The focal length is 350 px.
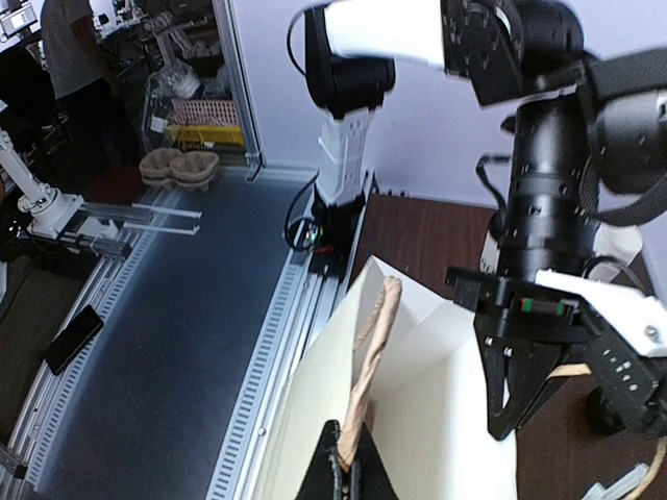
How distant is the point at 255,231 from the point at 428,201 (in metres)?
0.387

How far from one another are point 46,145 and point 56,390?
304.5 cm

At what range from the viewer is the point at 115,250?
70.0cm

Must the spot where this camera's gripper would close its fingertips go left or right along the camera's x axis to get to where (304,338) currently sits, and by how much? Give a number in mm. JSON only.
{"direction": "left", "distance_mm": 58}

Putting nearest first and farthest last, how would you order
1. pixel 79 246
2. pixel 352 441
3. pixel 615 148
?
pixel 352 441 → pixel 615 148 → pixel 79 246

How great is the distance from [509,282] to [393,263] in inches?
20.38

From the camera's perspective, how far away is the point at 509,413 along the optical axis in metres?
0.174

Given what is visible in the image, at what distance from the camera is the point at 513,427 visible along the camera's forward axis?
176 mm

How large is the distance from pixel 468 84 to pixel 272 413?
679 mm

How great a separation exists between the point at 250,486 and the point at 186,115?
0.929m

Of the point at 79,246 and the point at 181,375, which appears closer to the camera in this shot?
the point at 181,375

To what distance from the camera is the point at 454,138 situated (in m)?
0.706

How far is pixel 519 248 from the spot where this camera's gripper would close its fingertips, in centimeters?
13.8

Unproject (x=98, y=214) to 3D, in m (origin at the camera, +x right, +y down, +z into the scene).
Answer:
(-0.640, -0.089, 0.792)

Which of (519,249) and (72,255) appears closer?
(519,249)

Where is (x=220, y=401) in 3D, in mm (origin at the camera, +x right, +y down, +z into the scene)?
(-189, 246, 508)

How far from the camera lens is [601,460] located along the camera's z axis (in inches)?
15.34

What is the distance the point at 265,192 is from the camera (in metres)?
0.815

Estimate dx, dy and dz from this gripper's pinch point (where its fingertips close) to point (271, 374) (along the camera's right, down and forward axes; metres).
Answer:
(-0.109, 0.150, 0.445)

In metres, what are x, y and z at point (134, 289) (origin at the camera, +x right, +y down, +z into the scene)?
(-0.424, 0.087, 0.652)

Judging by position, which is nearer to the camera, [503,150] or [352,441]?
[352,441]

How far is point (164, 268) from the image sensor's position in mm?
683

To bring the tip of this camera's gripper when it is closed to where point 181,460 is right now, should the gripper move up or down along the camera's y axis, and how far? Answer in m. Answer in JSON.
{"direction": "down", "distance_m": 0.276}

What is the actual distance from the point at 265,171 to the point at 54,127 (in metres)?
2.987

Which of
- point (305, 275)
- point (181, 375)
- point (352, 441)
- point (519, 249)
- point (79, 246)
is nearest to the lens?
point (352, 441)

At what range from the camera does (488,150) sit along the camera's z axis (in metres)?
0.703

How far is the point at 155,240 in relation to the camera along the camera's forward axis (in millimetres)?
737
